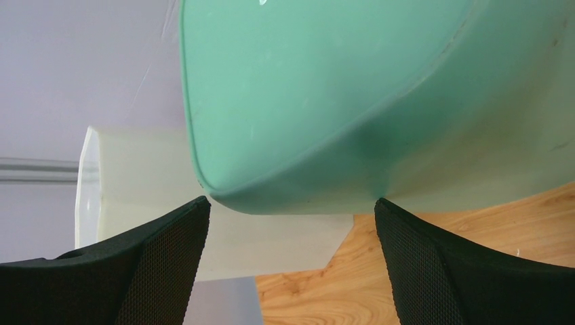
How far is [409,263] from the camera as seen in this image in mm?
105

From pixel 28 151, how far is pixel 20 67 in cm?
18.3

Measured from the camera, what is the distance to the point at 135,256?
0.079 metres

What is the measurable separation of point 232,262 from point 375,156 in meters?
0.256

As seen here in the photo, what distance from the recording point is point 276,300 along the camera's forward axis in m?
0.504

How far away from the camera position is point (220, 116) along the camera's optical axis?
15.4 centimetres

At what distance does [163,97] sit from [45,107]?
0.137 meters

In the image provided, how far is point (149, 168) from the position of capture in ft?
0.839

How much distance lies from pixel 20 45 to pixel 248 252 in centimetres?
30.3

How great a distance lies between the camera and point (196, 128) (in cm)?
16.5

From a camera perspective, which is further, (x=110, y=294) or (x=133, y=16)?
(x=133, y=16)

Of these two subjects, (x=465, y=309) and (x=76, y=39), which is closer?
(x=465, y=309)

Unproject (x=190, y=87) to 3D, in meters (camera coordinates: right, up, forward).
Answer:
(-0.060, 0.047, 0.173)

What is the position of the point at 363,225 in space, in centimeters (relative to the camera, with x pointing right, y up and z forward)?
(9.3, -7.8, 38.3)

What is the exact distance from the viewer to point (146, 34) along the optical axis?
299mm

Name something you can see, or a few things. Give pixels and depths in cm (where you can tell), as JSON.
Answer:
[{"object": "white container", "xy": [142, 190], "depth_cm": 24.6}, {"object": "teal container", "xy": [325, 95]}]

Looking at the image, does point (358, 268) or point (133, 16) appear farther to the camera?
point (358, 268)

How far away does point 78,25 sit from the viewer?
0.273 metres
